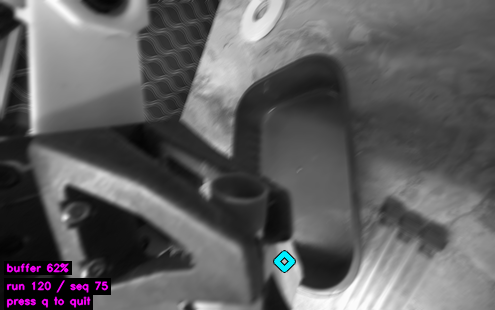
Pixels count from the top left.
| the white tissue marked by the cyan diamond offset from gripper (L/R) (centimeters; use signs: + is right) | +1.7 |
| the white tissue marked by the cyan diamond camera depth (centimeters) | 6.8 |
